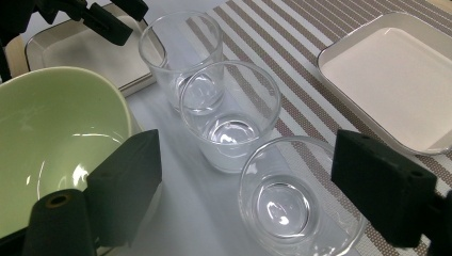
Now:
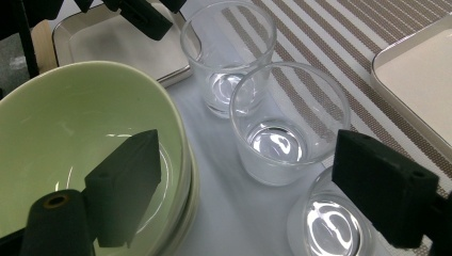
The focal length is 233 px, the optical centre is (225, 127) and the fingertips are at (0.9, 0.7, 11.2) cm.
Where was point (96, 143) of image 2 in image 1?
[64, 143]
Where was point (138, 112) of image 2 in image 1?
[100, 111]
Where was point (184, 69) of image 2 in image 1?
[151, 74]
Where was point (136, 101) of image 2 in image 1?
[98, 101]
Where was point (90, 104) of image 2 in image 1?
[55, 106]
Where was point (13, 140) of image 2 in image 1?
out of view
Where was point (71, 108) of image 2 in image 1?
[39, 111]
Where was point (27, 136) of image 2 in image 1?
out of view
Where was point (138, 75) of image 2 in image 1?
[94, 76]
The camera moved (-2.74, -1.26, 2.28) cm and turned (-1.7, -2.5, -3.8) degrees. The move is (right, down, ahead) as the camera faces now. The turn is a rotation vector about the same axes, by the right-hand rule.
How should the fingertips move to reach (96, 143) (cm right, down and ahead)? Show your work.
Match in image 1: (64, 143)
Lens distortion: small
With the camera's turn undone = (64, 143) rotated by (1.7, 2.5, 3.8) degrees = (78, 126)
Disparity in x = 78 − 96 = -18 px
Pixels from centre = 78 − 225 = -147 px
Depth = (focal length × move right − pixels from centre × move ahead) ÷ disparity = (233 × (-2.74) − (-147) × 2.28) ÷ (-18) = (-638.42 − (-335.16)) ÷ (-18) = -303.26 ÷ (-18) = 16.8 cm
Right of the camera = (x − centre x) × depth ÷ focal length = (96 − 225) × 16.8 ÷ 233 = -9.3 cm
Down from the camera = (y − centre y) × depth ÷ focal length = (143 − 127) × 16.8 ÷ 233 = 1.2 cm
Offset = (right, down, depth) − fingertips = (-9.3, 1.2, 16.8) − (0.9, 0.7, 11.2) = (-10.2, 0.5, 5.6) cm
Would the fingertips close on that exact spot? no
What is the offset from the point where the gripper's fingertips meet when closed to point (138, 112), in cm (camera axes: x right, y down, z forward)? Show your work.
Match in image 1: (100, 111)
Lens distortion: small
With the camera's turn undone = (100, 111) rotated by (1.7, 2.5, 3.8) degrees = (114, 97)
Disparity in x = 114 − 138 = -24 px
Pixels from centre = 114 − 225 = -111 px
Depth = (focal length × move right − pixels from centre × move ahead) ÷ disparity = (233 × (-2.74) − (-111) × 2.28) ÷ (-24) = (-638.42 − (-253.08)) ÷ (-24) = -385.34 ÷ (-24) = 16.1 cm
Right of the camera = (x − centre x) × depth ÷ focal length = (138 − 225) × 16.1 ÷ 233 = -6.0 cm
Down from the camera = (y − centre y) × depth ÷ focal length = (112 − 127) × 16.1 ÷ 233 = -1.0 cm
Offset = (right, down, depth) − fingertips = (-6.0, -1.0, 16.1) − (0.9, 0.7, 11.2) = (-6.9, -1.7, 4.9) cm
Would the fingertips close on that exact spot? no
